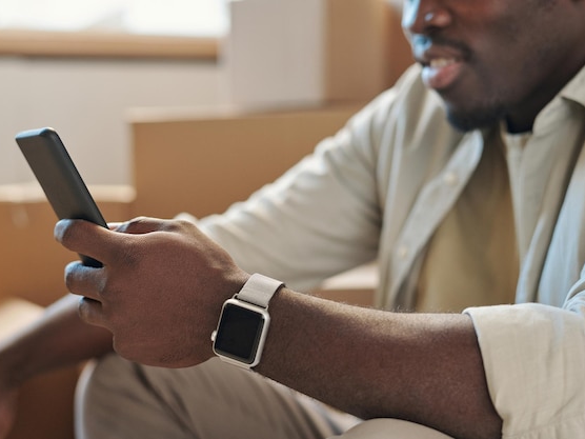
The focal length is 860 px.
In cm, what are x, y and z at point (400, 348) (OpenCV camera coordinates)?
(9, 10, 69)

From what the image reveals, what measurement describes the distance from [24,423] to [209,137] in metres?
0.64

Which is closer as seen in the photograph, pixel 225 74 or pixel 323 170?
pixel 323 170

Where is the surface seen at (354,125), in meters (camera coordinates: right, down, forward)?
(0.09, -0.13, 1.23)

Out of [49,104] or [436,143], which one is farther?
[49,104]

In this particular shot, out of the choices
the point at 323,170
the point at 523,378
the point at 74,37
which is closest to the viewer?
the point at 523,378

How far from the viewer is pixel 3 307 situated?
53.0 inches

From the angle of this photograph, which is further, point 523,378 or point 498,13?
point 498,13

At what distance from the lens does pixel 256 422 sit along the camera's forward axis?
964 millimetres

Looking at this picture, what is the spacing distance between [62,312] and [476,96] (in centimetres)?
56

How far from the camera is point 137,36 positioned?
2.27 meters

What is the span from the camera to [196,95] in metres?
2.35

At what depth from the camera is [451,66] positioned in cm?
101

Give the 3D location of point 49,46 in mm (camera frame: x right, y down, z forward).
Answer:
(-617, -439, 2186)

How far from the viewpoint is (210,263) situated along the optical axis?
72 centimetres

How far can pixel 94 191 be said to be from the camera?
4.85 feet

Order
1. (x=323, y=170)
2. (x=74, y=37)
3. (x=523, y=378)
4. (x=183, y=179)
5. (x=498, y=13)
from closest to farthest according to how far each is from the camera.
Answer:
(x=523, y=378) < (x=498, y=13) < (x=323, y=170) < (x=183, y=179) < (x=74, y=37)

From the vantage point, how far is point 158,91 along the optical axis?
2.32 metres

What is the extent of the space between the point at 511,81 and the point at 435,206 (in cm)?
17

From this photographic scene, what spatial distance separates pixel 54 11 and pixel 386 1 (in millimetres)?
1033

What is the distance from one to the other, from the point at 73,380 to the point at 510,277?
61 cm

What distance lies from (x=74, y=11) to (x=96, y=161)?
443 millimetres

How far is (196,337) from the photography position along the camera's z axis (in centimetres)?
71
